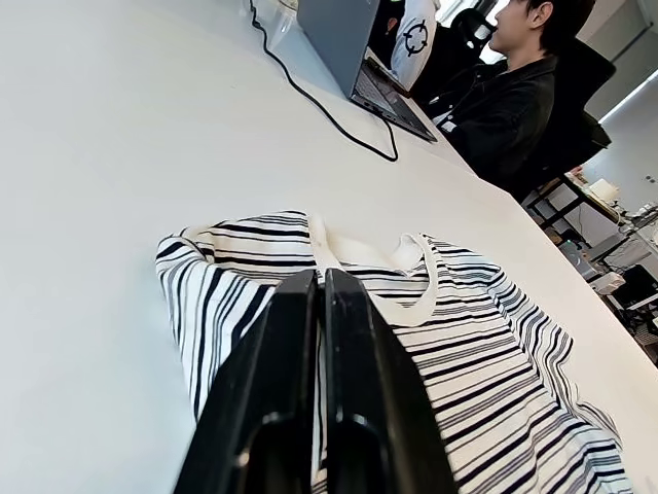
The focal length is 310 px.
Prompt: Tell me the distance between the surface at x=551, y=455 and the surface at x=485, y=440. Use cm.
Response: 7.1

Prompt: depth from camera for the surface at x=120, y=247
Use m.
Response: 0.152

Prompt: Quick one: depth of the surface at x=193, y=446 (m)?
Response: 0.051

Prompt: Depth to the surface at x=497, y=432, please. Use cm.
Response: 20.9

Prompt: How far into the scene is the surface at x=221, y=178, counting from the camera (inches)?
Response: 8.7

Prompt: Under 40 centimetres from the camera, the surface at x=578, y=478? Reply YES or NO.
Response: YES

